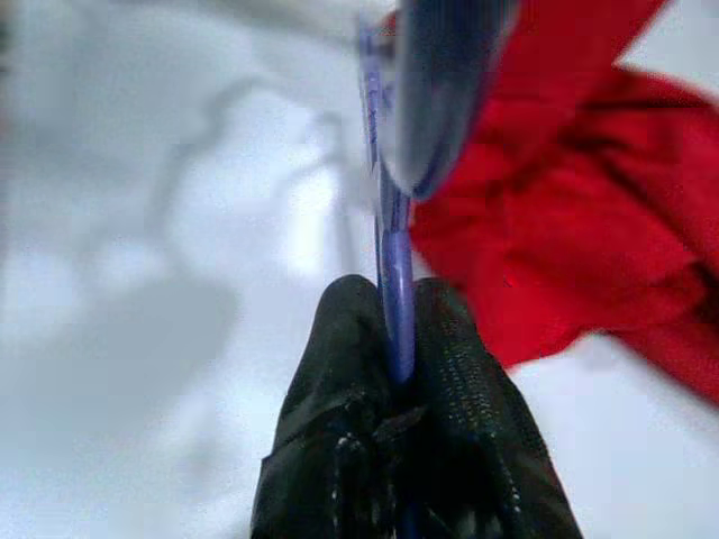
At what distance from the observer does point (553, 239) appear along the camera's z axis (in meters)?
0.20

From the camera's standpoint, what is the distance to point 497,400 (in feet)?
0.20

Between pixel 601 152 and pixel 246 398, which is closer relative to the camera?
pixel 246 398

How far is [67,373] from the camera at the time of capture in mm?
139

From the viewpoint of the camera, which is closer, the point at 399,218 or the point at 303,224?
the point at 399,218

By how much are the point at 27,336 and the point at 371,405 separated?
133 mm

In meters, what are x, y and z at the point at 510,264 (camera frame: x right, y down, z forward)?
(0.065, 0.000, 0.195)

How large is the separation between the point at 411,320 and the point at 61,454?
11.8 centimetres

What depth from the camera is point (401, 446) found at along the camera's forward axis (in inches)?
2.48

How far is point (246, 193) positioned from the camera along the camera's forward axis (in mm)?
187

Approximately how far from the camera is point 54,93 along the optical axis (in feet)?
0.60

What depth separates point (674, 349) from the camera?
18.6cm

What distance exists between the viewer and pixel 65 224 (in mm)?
160

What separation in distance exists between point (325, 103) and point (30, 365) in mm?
163

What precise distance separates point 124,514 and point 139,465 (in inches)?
0.50

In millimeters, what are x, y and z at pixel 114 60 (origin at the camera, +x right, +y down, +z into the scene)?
(-110, -91, 201)

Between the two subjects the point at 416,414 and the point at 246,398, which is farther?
the point at 246,398
